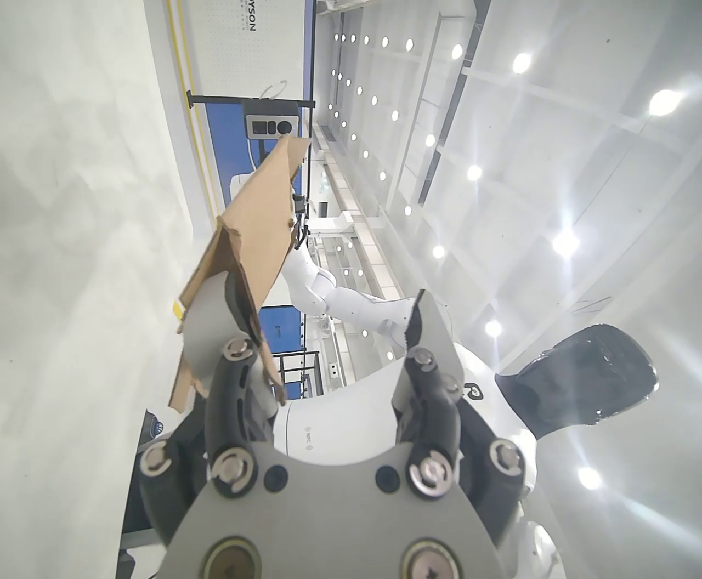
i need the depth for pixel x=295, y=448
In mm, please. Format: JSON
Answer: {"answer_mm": 465}
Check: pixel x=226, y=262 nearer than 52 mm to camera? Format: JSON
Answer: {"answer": false}
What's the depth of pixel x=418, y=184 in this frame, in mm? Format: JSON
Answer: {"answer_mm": 5523}
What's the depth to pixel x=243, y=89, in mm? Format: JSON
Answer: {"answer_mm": 2395}
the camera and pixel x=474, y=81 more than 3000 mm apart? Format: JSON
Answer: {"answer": true}
